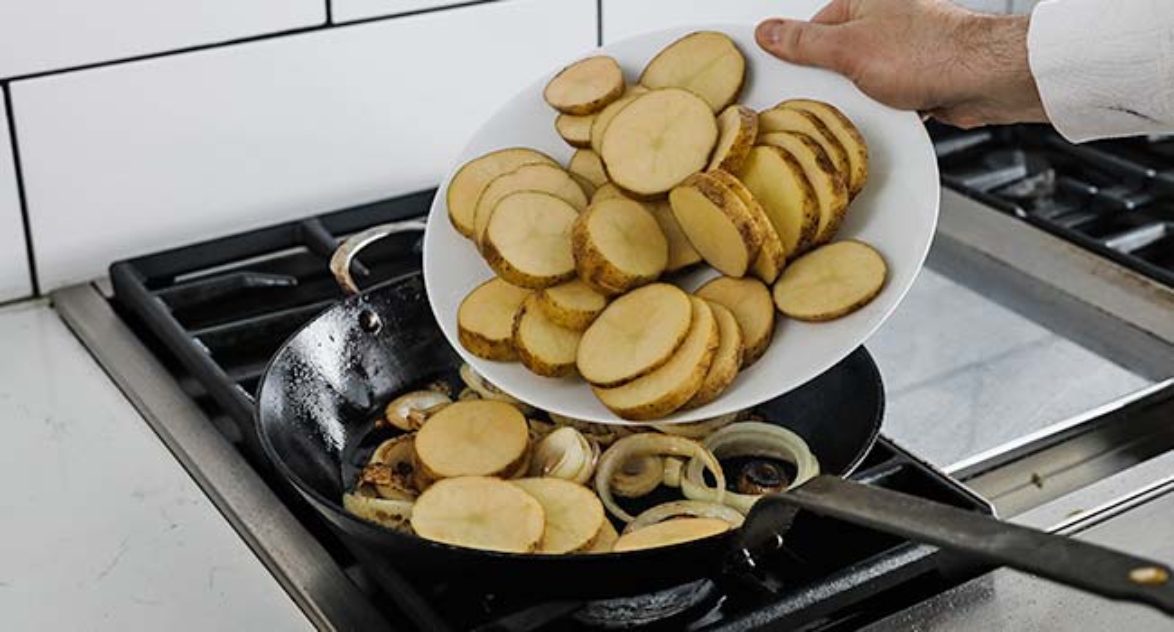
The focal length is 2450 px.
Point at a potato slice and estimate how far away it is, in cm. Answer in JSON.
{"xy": [479, 515], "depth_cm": 120.6}
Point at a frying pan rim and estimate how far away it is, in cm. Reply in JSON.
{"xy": [497, 553], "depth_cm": 113.5}
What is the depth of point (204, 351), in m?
1.438
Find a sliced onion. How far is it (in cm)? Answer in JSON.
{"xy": [748, 448], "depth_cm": 134.5}
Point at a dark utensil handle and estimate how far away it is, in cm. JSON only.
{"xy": [981, 540], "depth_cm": 100.6}
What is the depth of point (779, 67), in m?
1.364
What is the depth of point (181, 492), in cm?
133.2
